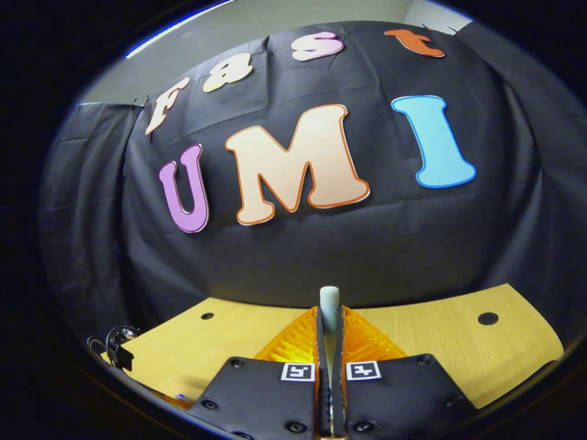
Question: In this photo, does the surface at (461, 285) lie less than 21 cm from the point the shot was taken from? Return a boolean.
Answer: False

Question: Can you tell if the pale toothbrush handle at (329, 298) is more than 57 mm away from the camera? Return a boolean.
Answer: True

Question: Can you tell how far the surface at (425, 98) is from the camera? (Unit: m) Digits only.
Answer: 0.343

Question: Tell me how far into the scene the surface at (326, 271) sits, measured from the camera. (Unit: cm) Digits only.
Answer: 51.4

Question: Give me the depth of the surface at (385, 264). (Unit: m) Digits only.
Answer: 0.451

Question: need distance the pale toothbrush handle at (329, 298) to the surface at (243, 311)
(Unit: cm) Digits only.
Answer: 59.2

